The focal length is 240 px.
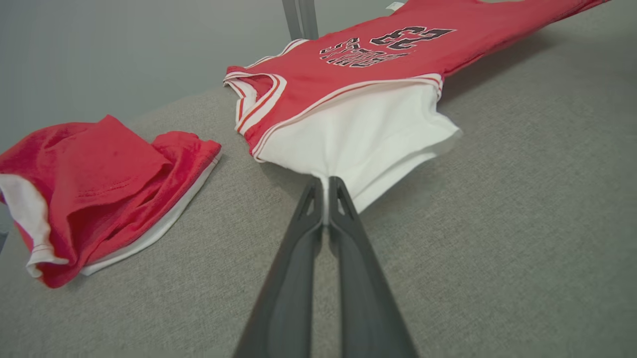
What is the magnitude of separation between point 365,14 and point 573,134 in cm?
64.8

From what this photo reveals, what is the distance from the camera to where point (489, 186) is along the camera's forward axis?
7.46 inches

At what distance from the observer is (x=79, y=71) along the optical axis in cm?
49.4

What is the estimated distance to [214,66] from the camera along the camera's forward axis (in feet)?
2.02

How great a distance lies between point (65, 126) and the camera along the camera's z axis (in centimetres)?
25.7

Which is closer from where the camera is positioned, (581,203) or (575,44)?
(581,203)

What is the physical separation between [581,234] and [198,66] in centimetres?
71.6

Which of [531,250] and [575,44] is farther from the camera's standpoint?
[575,44]

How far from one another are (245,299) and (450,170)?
18.7cm

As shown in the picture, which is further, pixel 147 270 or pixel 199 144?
pixel 199 144

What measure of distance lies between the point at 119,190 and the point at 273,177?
0.429ft

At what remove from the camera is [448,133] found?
0.468 feet

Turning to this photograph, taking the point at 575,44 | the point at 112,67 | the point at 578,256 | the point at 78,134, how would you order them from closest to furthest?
the point at 578,256 → the point at 78,134 → the point at 575,44 → the point at 112,67

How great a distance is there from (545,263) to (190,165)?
0.939 feet

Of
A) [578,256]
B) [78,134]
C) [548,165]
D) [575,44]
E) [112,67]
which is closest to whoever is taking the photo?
[578,256]

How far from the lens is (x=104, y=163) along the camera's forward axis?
0.21 meters

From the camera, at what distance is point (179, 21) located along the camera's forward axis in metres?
0.52

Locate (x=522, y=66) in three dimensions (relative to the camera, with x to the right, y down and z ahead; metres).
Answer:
(0.234, -0.119, 0.266)

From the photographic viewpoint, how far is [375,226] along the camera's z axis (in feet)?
0.60

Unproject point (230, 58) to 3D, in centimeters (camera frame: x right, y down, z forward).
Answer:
(-22.2, -29.0, 61.8)

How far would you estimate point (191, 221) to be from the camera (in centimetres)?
20.8

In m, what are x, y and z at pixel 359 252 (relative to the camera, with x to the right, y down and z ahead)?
(0.012, 0.024, 0.071)

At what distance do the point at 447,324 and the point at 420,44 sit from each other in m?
0.28
